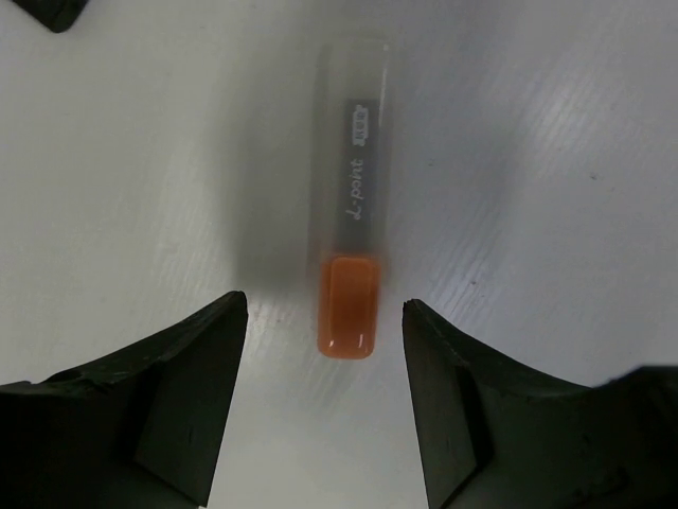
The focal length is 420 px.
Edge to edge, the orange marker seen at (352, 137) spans 2.4 cm.
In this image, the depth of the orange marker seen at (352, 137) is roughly 15.1 cm.
